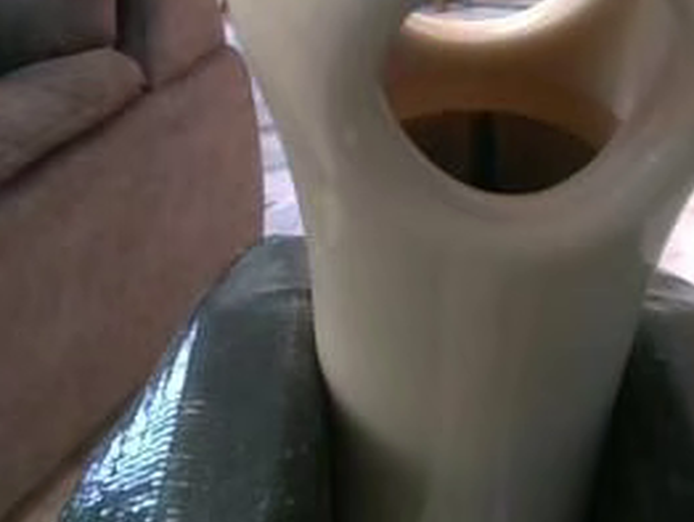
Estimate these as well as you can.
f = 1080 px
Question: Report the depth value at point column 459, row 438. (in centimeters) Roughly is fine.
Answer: 7 centimeters

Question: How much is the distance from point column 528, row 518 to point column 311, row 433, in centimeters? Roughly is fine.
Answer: 2 centimeters

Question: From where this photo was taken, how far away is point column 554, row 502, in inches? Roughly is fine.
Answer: 3 inches

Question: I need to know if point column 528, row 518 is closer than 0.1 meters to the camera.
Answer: yes

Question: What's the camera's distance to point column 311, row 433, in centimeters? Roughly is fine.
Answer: 7 centimeters

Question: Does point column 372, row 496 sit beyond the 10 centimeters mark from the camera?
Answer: no

